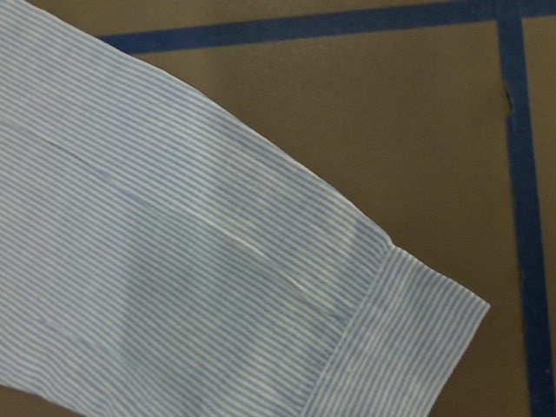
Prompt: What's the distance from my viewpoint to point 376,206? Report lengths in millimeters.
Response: Around 165 millimeters.

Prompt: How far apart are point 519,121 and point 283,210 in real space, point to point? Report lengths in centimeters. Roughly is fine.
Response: Somewhere around 10 centimeters.

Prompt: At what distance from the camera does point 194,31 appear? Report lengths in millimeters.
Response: Roughly 176 millimeters from the viewpoint.

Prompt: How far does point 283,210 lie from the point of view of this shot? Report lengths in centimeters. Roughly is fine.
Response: Roughly 17 centimeters.

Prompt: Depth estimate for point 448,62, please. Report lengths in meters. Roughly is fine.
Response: Maybe 0.17 meters.

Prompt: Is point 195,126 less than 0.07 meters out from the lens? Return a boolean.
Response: false

